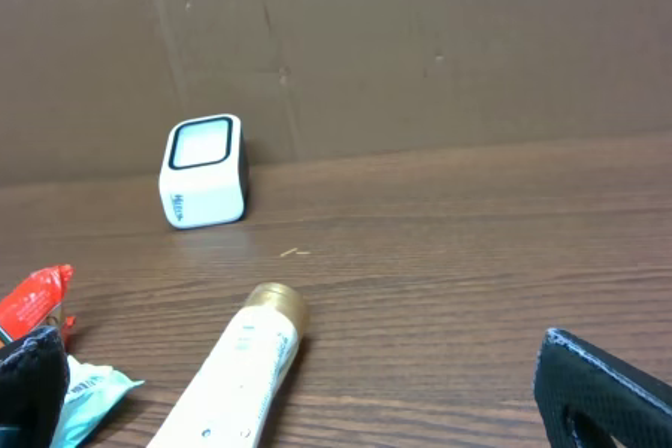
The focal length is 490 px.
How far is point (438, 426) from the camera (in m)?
0.275
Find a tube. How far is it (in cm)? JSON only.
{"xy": [218, 412], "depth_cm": 27.0}
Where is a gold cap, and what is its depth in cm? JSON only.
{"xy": [275, 296], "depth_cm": 34.0}
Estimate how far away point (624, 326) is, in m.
0.313
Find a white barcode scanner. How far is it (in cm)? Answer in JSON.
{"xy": [205, 187], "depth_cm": 51.8}
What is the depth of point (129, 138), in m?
0.714
